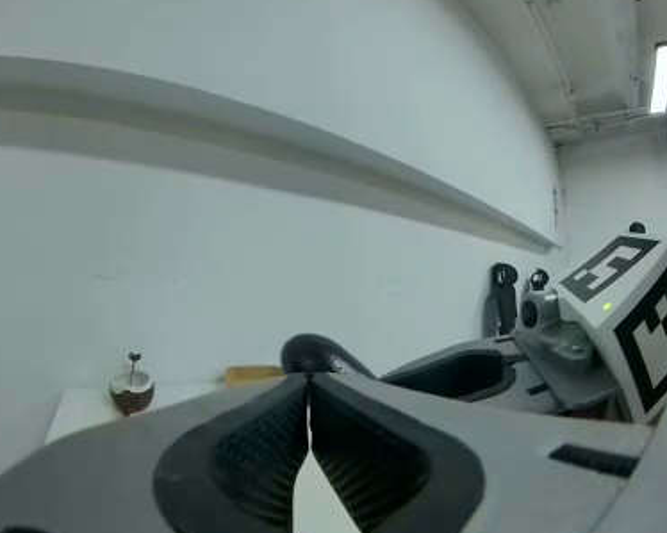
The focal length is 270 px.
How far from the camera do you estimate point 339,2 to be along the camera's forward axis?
2.450 feet

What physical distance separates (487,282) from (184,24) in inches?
85.11

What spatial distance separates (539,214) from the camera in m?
2.378

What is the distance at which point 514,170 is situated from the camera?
1866 millimetres

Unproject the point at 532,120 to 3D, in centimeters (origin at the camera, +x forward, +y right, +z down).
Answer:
(248.9, 232.0, -160.7)

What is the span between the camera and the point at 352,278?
3.356 ft

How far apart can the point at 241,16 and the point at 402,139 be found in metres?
0.688

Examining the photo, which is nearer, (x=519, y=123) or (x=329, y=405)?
(x=329, y=405)

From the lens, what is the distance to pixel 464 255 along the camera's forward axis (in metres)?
1.601

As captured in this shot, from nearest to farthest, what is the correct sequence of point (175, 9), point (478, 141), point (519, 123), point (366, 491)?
point (366, 491), point (175, 9), point (478, 141), point (519, 123)

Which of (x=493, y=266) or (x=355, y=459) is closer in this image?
(x=355, y=459)

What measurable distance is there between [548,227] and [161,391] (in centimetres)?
367.4

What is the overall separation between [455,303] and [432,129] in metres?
0.989

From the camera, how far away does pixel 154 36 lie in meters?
0.411

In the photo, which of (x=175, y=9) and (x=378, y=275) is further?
(x=378, y=275)

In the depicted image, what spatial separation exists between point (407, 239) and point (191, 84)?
1040 millimetres

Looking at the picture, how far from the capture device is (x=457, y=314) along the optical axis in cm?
157.8

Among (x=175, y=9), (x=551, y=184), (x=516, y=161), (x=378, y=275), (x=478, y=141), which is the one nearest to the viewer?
(x=175, y=9)

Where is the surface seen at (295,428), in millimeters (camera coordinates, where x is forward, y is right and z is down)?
(94, -13, 62)

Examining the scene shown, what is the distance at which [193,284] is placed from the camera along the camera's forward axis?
67.1cm

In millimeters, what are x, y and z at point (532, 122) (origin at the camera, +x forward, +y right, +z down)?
(2487, 2311, -1581)

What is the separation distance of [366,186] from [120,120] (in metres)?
0.873

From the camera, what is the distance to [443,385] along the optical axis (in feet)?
0.618
